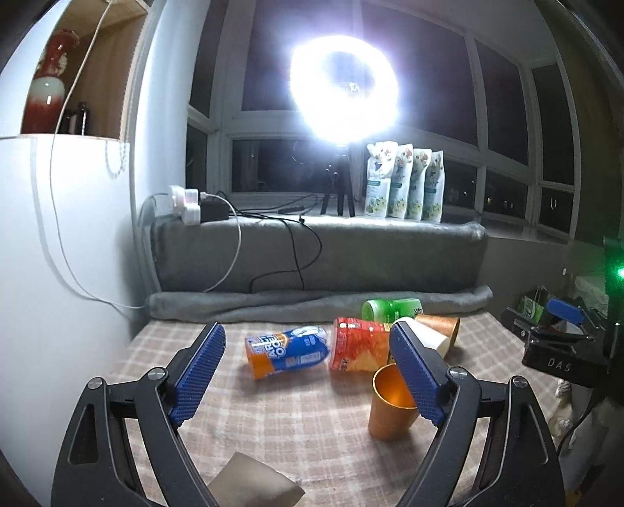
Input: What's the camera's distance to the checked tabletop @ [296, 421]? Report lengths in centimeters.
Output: 26.0 cm, roughly.
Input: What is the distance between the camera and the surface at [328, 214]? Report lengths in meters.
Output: Roughly 0.575 m from the viewpoint.
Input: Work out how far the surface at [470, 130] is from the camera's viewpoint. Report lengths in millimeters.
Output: Estimated at 1150 mm.
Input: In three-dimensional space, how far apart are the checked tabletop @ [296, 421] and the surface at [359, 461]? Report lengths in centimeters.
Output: roughly 9.9 cm
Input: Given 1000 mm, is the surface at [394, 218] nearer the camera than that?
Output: Yes
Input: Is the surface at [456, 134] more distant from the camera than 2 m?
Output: No
